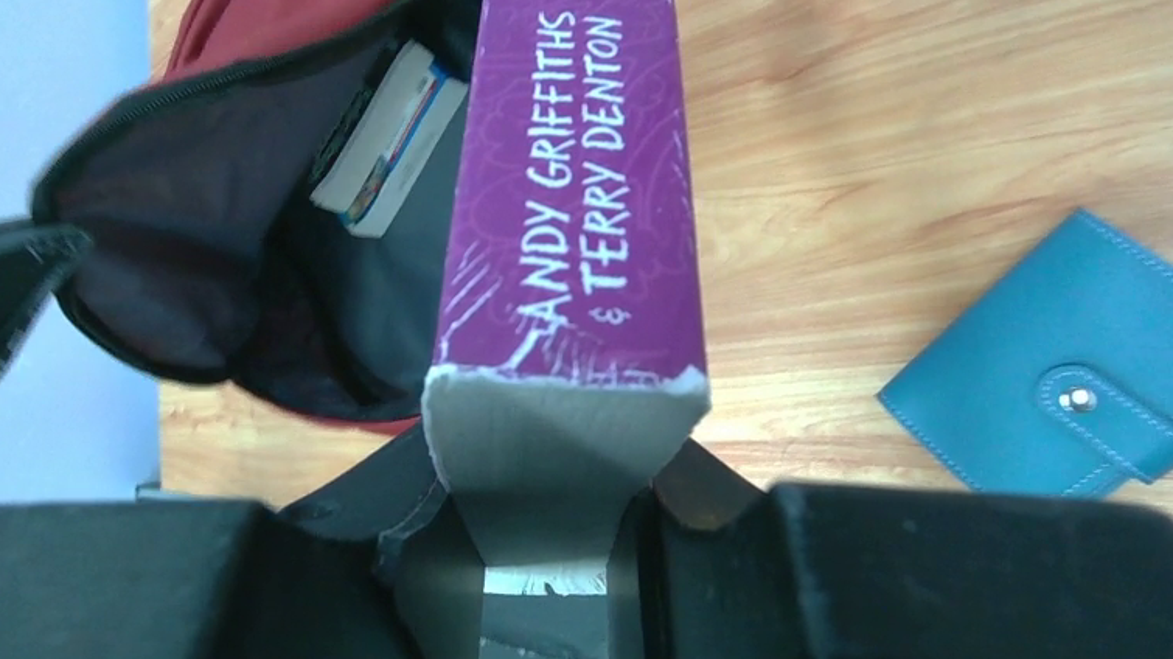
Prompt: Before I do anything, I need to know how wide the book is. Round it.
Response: 5 cm.

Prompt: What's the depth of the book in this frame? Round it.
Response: 41 cm.

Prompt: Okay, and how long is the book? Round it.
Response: 12 cm.

